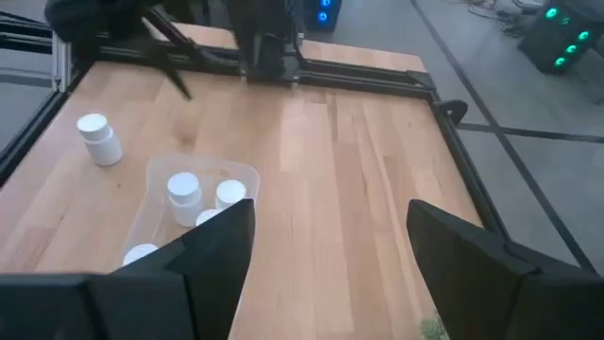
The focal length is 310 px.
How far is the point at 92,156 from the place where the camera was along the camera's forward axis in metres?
0.44

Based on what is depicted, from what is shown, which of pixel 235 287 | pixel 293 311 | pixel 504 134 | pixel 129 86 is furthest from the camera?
pixel 504 134

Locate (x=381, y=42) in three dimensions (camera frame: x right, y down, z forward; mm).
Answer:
(723, -1111, 2702)

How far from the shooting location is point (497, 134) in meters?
2.12

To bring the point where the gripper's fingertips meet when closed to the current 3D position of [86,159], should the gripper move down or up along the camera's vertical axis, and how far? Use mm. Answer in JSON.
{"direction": "up", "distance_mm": 31}

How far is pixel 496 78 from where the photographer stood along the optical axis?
8.611 feet

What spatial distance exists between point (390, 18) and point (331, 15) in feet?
2.85

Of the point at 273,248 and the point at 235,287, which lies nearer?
the point at 235,287

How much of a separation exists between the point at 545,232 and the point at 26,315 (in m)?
2.13

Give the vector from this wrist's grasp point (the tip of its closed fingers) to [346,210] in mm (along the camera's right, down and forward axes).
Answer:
(61, 48, 366)

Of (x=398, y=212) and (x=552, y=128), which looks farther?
(x=552, y=128)

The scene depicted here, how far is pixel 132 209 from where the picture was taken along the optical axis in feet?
1.38

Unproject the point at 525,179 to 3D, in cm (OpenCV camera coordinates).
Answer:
(139.3, 7.6, 187.0)

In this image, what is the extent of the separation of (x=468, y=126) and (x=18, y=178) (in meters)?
2.35

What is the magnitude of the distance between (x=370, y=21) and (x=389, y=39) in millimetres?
322

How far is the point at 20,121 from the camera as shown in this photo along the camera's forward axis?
19.07 inches

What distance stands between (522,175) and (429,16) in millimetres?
2160

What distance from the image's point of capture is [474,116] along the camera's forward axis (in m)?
2.21

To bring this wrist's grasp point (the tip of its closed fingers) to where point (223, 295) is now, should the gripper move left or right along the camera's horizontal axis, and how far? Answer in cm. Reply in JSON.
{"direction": "left", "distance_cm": 3.0}

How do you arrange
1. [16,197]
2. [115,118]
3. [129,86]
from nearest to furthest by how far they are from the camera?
[16,197] < [115,118] < [129,86]

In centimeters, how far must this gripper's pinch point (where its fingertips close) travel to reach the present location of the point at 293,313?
30.4

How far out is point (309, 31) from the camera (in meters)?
2.60

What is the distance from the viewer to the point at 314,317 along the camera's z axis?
1.208 feet

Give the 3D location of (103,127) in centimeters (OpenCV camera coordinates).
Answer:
(-27.1, -5.6, 41.5)

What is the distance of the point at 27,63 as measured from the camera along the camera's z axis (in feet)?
1.88

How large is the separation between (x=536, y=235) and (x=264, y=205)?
1.78 m

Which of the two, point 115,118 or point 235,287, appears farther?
point 115,118
